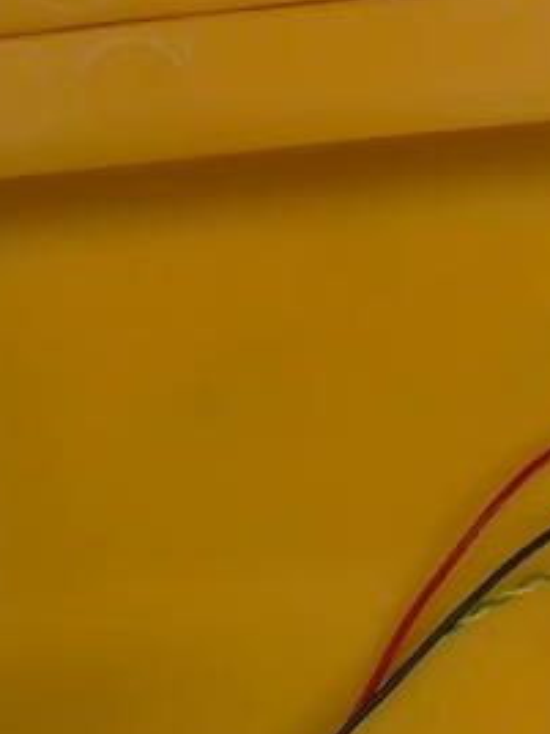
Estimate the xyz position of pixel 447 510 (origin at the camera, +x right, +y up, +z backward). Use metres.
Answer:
(0.033, -0.028, -0.206)

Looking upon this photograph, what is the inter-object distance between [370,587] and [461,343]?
0.052 m

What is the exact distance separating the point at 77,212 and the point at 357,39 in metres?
0.085

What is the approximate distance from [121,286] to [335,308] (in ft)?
0.126

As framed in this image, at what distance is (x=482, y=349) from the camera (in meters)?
0.197

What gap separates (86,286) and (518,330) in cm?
7.8

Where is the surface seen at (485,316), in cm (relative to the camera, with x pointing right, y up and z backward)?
(3.8, 0.9, -19.5)

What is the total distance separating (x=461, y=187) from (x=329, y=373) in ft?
0.135

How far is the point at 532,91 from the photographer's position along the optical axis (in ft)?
0.402

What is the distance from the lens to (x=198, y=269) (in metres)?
0.197

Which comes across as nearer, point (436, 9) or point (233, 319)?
point (436, 9)

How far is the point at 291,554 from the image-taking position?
21.1 cm

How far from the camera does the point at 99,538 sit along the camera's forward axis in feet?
0.696

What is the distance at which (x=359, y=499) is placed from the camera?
20.7 centimetres

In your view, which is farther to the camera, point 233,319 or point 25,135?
point 233,319

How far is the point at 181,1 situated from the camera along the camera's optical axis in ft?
0.402

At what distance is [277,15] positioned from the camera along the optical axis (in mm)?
123

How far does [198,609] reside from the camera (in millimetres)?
215

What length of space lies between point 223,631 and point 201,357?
5.7 cm

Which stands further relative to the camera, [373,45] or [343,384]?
[343,384]

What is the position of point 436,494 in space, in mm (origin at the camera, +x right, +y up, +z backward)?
(31, -25, -206)
